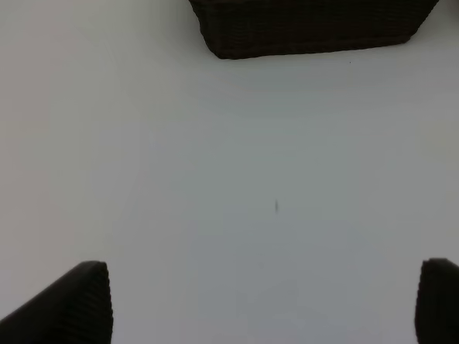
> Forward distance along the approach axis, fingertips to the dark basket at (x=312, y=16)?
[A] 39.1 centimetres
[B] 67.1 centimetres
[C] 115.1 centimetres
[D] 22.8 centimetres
A
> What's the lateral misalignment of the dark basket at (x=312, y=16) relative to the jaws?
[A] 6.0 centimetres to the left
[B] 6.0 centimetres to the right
B
